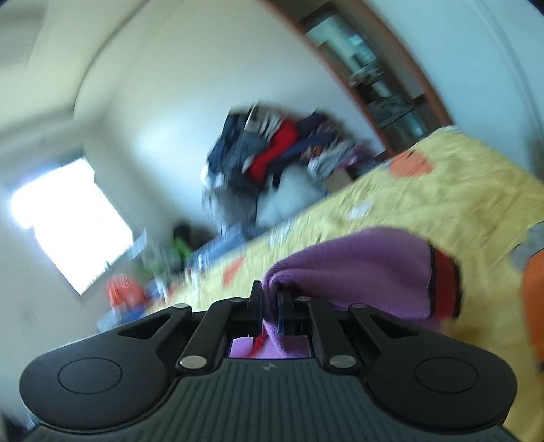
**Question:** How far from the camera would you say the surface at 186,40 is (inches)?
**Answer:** That's 81.2 in.

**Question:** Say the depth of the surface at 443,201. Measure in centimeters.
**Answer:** Maybe 31.7 cm.

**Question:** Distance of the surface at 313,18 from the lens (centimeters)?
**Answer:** Estimated at 271.3 cm.

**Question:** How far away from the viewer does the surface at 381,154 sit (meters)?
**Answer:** About 2.183 m from the camera.

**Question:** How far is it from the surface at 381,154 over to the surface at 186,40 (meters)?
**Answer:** Roughly 2.357 m in a straight line.

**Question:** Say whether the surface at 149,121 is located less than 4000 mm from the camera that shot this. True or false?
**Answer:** True

